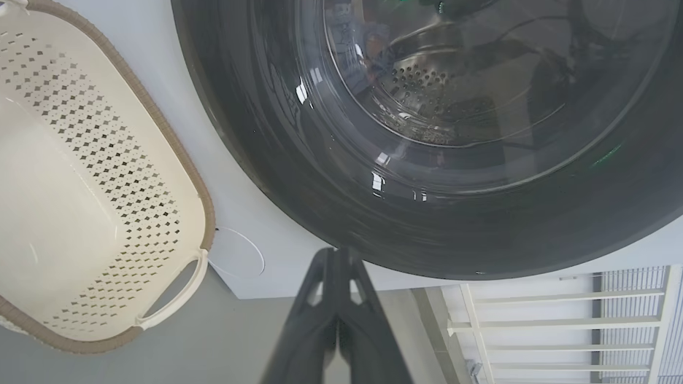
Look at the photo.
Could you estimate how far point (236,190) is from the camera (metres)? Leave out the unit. 0.429
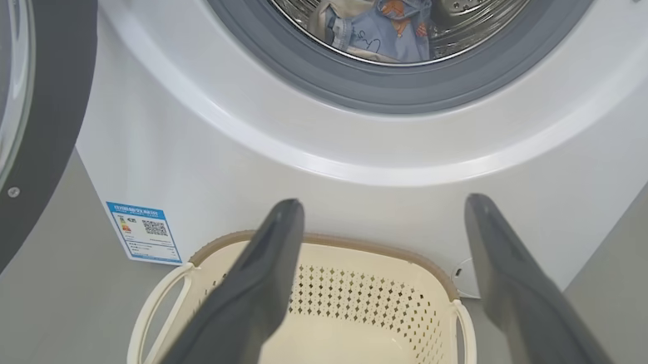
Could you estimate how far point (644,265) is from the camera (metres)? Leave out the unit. 0.592
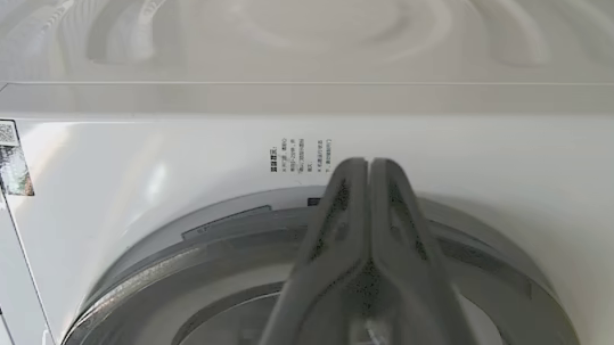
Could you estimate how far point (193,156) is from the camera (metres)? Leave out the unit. 0.406
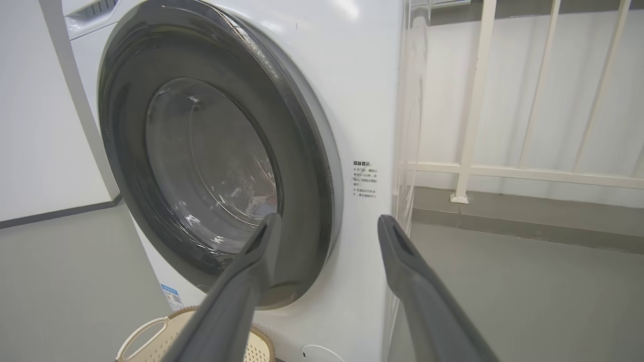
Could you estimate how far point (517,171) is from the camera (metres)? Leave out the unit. 0.932
